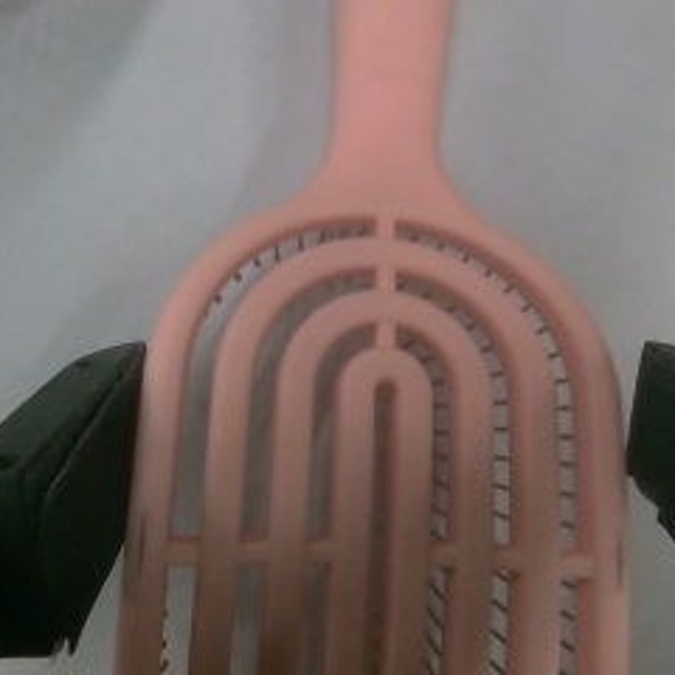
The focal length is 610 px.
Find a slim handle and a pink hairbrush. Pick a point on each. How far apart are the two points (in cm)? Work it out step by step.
Slim handle: pixel (392, 32), depth ≈ 10.0 cm
Pink hairbrush: pixel (375, 532), depth ≈ 8.4 cm
Offset in the image plane ≈ 7.7 cm
Depth offset = 10.0 - 8.4 = 1.6 cm
Total distance = sqrt(offset in the image plane^2 + depth offset^2) = sqrt(7.7^2 + 1.6^2) = 7.9 cm
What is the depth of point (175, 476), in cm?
8.0
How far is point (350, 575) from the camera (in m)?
0.078
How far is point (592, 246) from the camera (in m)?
0.141
